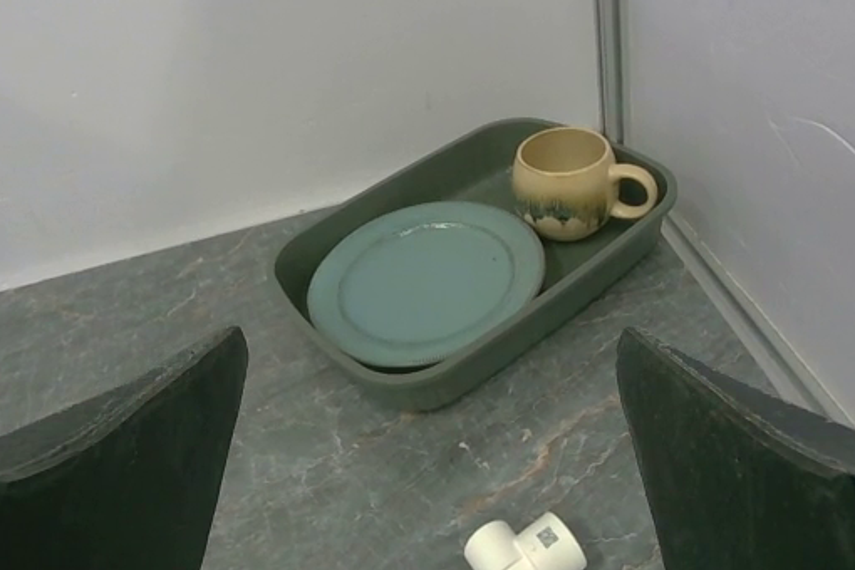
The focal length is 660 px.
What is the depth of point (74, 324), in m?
0.704
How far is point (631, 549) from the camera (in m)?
0.406
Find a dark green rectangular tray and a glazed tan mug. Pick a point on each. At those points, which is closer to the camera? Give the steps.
Dark green rectangular tray: pixel (468, 168), depth: about 73.3 cm
Glazed tan mug: pixel (565, 173), depth: about 58.1 cm
Comparison: 58.1 < 73.3
Closer to the camera: glazed tan mug
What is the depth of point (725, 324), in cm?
52.7
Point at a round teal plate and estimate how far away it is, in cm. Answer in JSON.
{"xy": [431, 274], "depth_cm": 61.4}
